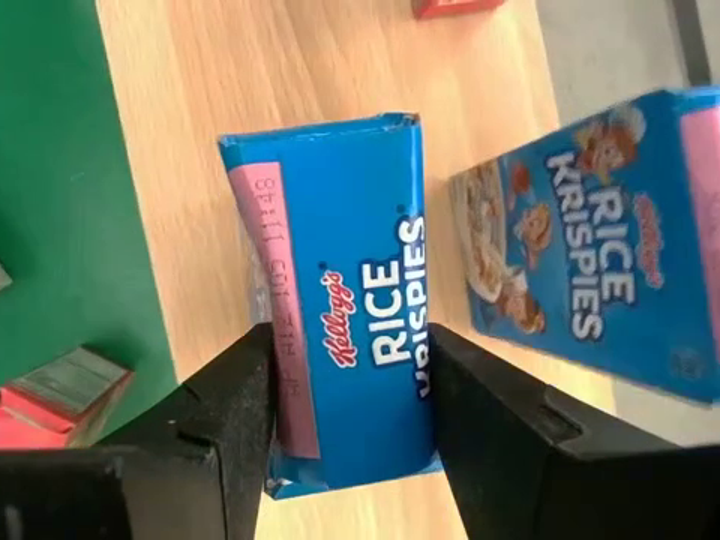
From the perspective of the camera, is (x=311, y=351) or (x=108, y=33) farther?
(x=108, y=33)

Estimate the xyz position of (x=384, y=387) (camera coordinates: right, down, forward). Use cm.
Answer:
(0.4, 2.2, 9.1)

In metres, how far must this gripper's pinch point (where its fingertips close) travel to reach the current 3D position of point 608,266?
0.08

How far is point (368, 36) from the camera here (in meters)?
0.22

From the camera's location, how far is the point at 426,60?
226 mm

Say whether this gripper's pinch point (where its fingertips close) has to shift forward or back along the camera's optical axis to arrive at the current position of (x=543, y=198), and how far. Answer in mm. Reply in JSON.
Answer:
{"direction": "forward", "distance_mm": 52}

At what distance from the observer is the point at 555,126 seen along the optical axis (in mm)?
239

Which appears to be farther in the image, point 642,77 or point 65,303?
point 642,77

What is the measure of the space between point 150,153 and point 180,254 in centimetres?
4.5

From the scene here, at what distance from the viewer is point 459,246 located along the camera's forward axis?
0.23 m

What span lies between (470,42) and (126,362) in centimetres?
29.4

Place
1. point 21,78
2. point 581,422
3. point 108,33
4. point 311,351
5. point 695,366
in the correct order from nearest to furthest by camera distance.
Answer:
point 581,422 < point 311,351 < point 695,366 < point 108,33 < point 21,78

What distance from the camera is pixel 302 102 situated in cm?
21.4

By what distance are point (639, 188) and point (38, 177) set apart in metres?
0.35

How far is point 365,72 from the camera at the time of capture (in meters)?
0.22

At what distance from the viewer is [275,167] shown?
8.2 cm

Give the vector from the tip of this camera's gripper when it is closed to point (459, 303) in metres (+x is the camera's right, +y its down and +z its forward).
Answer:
(0.045, -0.003, 0.119)

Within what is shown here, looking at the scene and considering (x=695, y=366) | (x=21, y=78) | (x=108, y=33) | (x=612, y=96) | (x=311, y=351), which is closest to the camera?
(x=311, y=351)

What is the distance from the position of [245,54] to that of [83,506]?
20.9cm

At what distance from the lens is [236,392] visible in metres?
0.07

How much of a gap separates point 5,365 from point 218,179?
0.784 ft

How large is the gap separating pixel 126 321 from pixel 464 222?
0.810 feet

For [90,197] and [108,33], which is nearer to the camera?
[108,33]

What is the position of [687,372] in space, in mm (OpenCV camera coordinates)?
(76, 24, 120)

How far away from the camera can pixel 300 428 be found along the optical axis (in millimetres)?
91

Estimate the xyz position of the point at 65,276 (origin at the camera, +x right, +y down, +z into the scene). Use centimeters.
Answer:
(-20.7, 0.5, 32.4)

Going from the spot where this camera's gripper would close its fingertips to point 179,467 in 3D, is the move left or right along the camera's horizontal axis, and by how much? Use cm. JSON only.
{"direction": "left", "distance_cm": 1.8}
